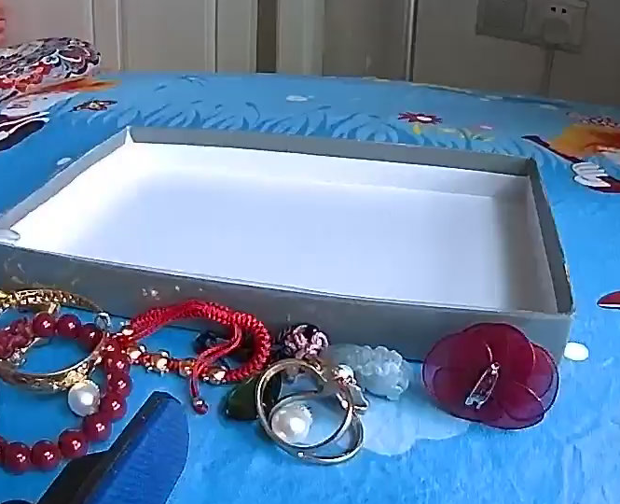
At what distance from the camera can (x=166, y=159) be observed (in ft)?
1.31

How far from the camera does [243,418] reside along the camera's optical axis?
0.21 meters

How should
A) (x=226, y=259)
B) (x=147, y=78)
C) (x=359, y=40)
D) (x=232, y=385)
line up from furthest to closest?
1. (x=359, y=40)
2. (x=147, y=78)
3. (x=226, y=259)
4. (x=232, y=385)

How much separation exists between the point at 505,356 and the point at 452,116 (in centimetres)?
37.5

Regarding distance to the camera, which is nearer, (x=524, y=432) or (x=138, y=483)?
(x=138, y=483)

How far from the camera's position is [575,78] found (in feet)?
2.69

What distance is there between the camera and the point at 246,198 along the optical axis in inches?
14.28

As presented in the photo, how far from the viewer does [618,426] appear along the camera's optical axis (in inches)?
7.70

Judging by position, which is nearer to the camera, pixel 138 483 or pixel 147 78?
pixel 138 483

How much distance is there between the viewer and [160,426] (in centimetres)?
10.4

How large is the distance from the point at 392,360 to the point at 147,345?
0.11 meters

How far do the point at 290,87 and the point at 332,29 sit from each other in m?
0.42

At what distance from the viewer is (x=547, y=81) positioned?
842mm

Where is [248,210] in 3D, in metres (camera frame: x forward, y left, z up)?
(0.350, 0.038, 0.025)

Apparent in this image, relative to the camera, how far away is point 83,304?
0.26 metres

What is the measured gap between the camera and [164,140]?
0.40 m

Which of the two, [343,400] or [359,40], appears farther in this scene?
[359,40]

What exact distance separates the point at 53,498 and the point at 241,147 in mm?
330

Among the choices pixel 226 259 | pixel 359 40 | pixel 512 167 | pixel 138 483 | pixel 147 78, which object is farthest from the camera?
pixel 359 40

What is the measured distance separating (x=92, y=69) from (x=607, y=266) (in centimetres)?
85.9

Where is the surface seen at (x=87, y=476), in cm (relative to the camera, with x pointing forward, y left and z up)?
(8.4, 3.7, -3.6)

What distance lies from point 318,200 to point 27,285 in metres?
0.18

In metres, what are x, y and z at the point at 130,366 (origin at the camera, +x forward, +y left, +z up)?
(0.232, 0.076, -0.047)
